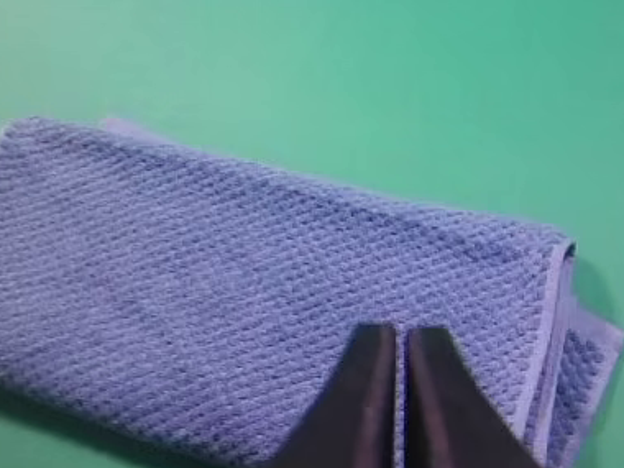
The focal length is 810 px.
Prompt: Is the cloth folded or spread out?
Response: Folded.

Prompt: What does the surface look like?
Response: It is a plain, smooth green surface.

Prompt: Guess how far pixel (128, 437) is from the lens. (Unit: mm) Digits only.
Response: 500

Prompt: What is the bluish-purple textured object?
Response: It is a cloth towel.

